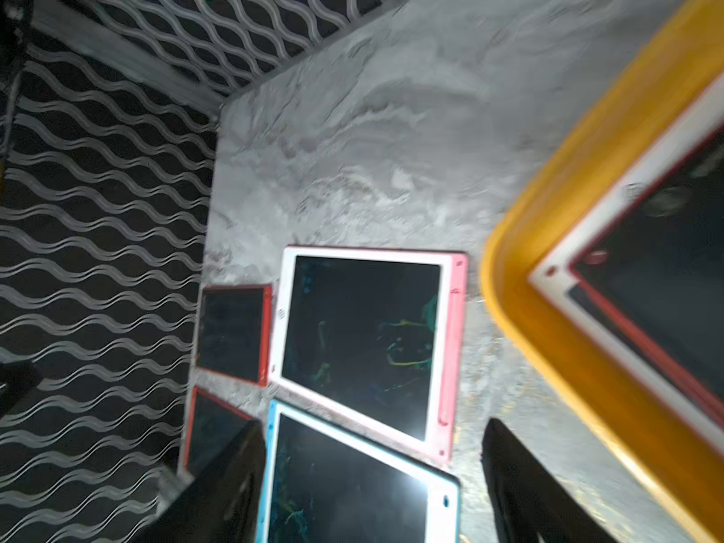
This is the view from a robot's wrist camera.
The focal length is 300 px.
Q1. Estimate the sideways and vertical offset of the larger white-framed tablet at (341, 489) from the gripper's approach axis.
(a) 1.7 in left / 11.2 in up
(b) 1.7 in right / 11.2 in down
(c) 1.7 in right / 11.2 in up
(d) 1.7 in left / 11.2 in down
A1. (d) 1.7 in left / 11.2 in down

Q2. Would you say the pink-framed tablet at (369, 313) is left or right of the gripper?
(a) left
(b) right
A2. (a) left

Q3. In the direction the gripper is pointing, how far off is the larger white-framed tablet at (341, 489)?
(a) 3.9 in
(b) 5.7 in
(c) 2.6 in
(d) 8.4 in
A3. (b) 5.7 in

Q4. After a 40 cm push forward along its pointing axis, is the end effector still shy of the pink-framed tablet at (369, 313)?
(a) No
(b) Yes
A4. (a) No

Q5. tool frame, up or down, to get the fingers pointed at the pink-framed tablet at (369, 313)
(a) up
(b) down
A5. (b) down

